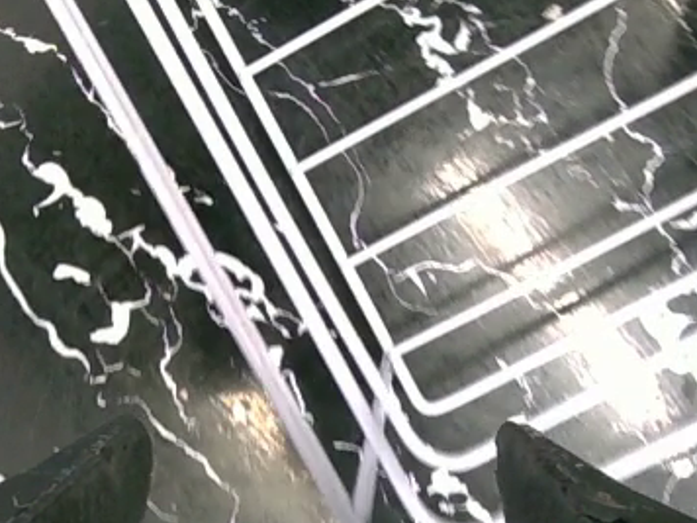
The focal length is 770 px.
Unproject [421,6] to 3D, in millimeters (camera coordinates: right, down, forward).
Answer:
(22, -75, 235)

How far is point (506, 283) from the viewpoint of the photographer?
0.241 meters

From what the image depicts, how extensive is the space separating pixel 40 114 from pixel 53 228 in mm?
34

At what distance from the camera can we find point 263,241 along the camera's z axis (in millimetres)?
238

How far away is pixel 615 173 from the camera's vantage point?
0.240 m

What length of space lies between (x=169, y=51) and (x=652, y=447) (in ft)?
0.647

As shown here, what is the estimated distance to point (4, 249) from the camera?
237 mm

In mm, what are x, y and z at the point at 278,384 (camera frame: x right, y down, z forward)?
(-22, 40, 242)

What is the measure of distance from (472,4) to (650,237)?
0.090m

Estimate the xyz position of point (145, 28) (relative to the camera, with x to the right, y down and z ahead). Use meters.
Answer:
(-0.060, -0.068, 0.233)

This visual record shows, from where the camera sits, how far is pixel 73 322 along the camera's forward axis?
239 millimetres

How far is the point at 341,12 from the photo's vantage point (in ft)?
0.768

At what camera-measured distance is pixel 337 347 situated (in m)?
0.241

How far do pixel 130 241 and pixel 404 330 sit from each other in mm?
90

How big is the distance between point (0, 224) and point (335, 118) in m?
0.108

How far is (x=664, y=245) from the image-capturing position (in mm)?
242

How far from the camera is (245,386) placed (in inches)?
9.51

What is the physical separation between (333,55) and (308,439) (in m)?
0.119
